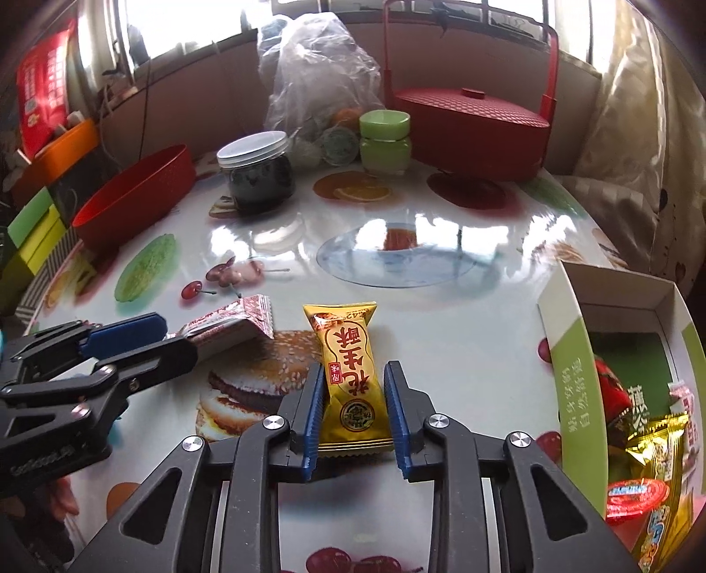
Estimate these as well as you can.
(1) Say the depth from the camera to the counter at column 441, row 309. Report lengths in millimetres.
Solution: 151 mm
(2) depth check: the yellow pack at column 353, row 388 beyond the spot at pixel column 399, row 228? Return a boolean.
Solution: False
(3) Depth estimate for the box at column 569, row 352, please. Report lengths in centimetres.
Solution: 10.2 cm
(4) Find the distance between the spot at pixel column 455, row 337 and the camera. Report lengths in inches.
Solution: 5.5 in
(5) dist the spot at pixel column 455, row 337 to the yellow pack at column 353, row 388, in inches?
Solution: 2.6 in
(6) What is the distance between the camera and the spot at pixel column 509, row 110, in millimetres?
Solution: 221 mm
